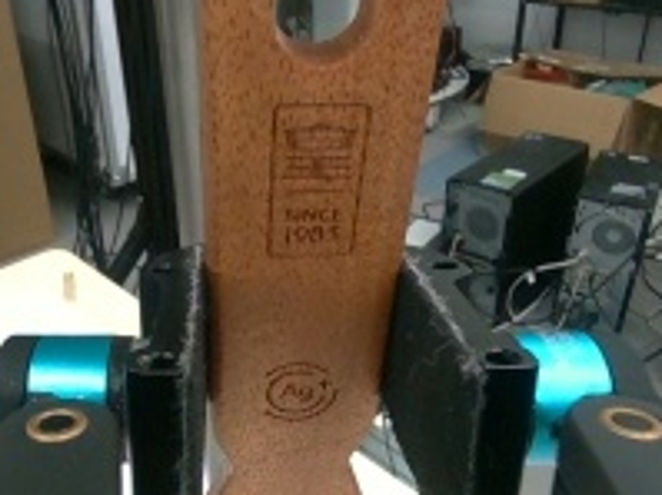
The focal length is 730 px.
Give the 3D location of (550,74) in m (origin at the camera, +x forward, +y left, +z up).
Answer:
(2.857, -0.794, 0.637)

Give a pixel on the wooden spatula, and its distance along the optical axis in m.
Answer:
[324, 217], 0.088 m

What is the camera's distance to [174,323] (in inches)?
3.11

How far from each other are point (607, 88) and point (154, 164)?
1.750 metres

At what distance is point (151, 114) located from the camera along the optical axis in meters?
1.492

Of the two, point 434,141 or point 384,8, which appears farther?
point 434,141

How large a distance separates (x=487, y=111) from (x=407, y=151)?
2842 millimetres

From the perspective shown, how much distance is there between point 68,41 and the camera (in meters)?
1.440

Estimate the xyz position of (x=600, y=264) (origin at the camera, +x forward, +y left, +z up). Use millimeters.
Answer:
(1727, -593, -40)

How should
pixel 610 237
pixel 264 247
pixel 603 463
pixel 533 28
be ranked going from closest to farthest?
pixel 603 463 → pixel 264 247 → pixel 610 237 → pixel 533 28

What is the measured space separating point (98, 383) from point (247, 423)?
0.027m

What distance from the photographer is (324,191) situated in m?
0.086

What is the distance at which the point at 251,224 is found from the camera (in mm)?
87

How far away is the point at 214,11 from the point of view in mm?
77

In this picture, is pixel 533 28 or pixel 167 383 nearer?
pixel 167 383

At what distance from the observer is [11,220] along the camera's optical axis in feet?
6.795

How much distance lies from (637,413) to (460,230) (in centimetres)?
174.3

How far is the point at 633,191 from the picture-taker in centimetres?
171.4
